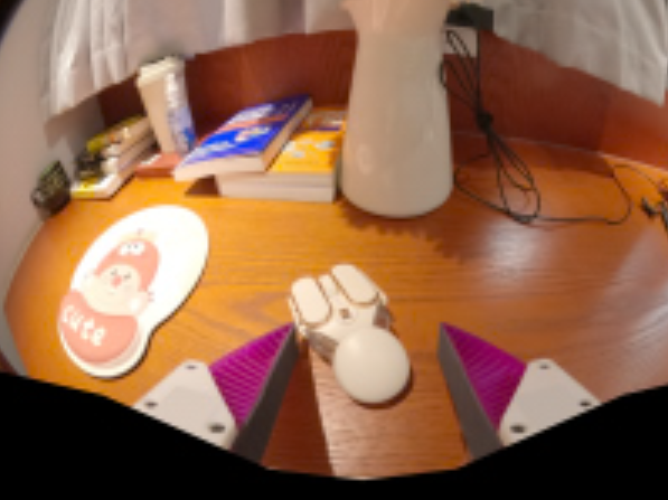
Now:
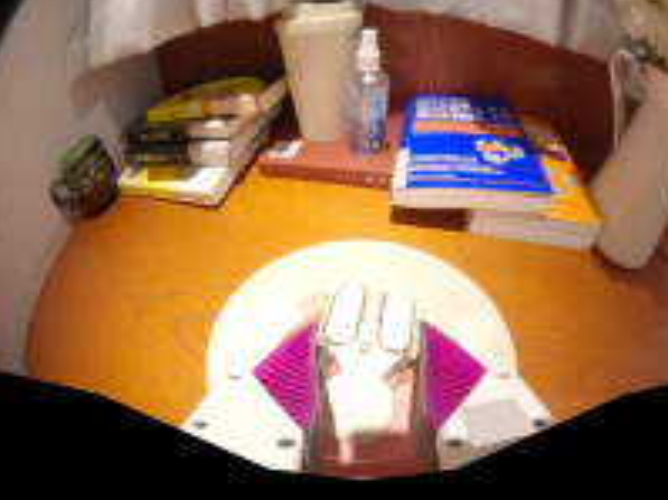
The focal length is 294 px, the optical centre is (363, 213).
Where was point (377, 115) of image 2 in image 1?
[182, 127]
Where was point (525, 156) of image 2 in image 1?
[269, 131]
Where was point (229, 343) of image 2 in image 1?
[88, 260]
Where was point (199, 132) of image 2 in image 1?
[106, 153]
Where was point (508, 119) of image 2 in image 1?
[290, 109]
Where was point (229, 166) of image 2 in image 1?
[118, 173]
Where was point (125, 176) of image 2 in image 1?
[75, 186]
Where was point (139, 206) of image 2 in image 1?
[79, 205]
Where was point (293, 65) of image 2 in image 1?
[145, 105]
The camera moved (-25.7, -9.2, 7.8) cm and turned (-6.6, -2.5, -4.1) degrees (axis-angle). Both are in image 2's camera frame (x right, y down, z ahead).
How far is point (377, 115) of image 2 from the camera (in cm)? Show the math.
In image 1: (182, 127)
Lens distortion: too large to triangulate
Estimated depth ≈ 28.0 cm
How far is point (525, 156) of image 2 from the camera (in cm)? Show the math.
In image 1: (269, 131)
Lens distortion: too large to triangulate
Estimated depth ≈ 25.8 cm
